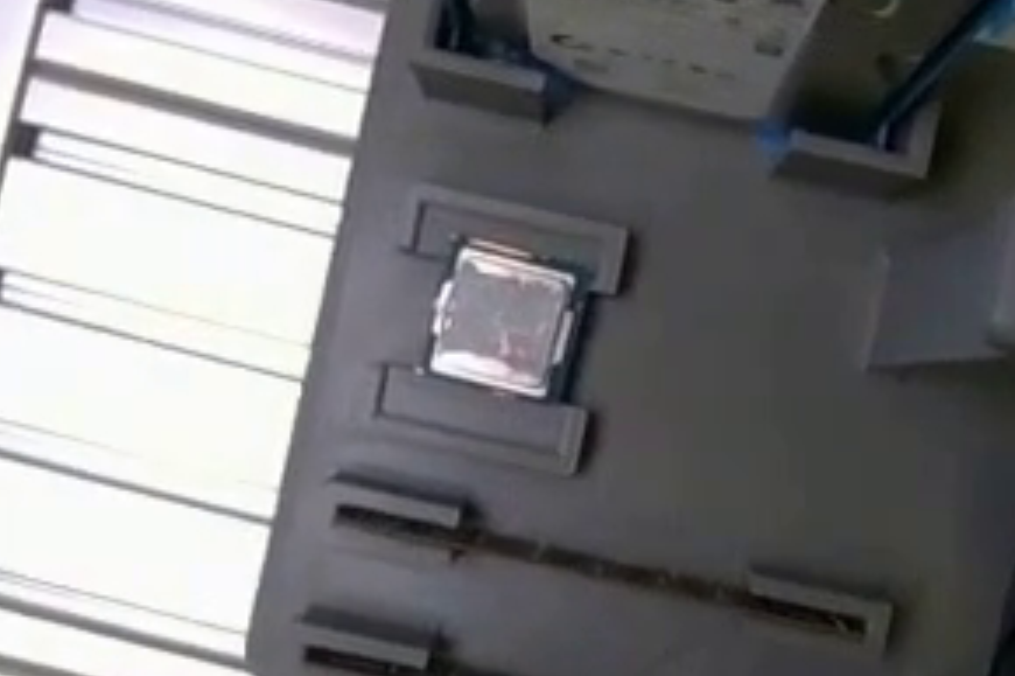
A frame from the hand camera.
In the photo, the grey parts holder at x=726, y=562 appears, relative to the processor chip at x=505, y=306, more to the right.
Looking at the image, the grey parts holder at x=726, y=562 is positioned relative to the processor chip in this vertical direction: down.
